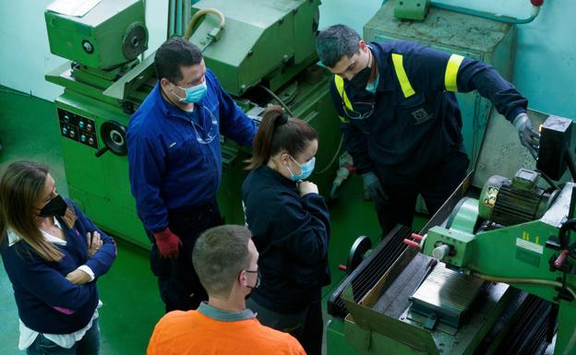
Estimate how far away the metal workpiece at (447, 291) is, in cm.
219.1
